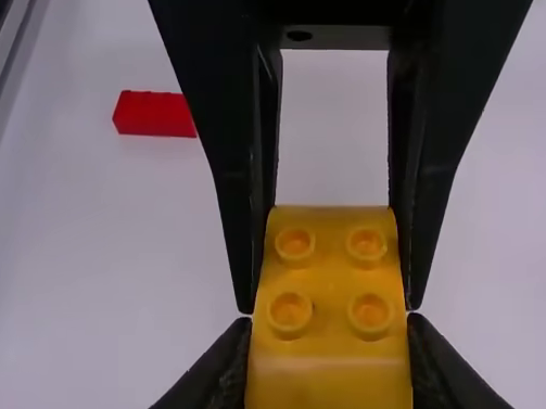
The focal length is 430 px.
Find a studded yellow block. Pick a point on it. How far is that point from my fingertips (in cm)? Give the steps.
Where the fingertips would meet: at (331, 340), depth ≈ 9.5 cm
Studded yellow block: at (328, 374), depth ≈ 8.0 cm
Forward = object depth - fingertip depth = 8.0 - 9.5 = -1.5 cm
Right of the fingertips ≈ -0.1 cm
Down from the fingertips ≈ 0.1 cm
Total distance = sqrt(forward^2 + right^2 + down^2) = sqrt((-1.5)^2 + (-0.1)^2 + 0.1^2) = 1.5 cm
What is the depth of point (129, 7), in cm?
42.6
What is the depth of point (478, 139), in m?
0.375
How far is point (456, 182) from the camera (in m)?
0.348
